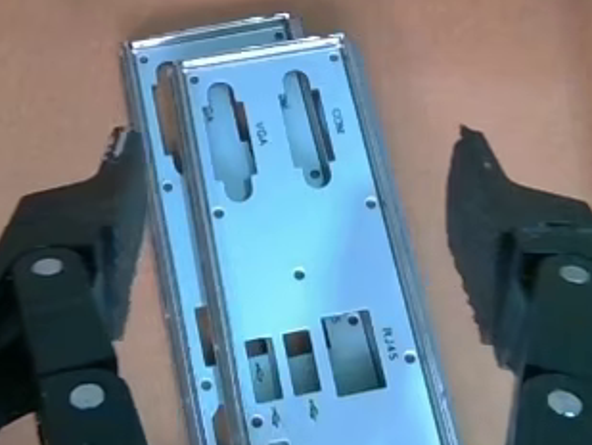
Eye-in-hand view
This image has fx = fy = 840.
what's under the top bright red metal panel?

the panel's silver, not red, and another similar panel is under it

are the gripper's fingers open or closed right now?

open, spread wide apart

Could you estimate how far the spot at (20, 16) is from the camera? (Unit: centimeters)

The camera is 25.7 centimeters from the spot at (20, 16).

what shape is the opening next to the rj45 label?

it's roughly a rectangle.

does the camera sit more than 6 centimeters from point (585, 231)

Yep

